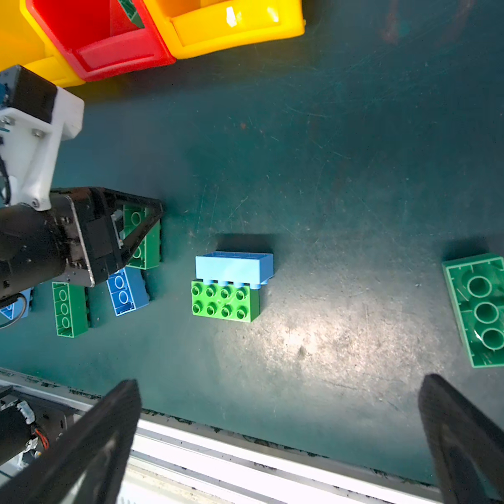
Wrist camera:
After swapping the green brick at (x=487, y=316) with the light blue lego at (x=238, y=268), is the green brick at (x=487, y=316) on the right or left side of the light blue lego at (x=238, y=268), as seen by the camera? left
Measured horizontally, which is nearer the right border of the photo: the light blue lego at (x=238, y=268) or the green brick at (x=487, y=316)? the green brick
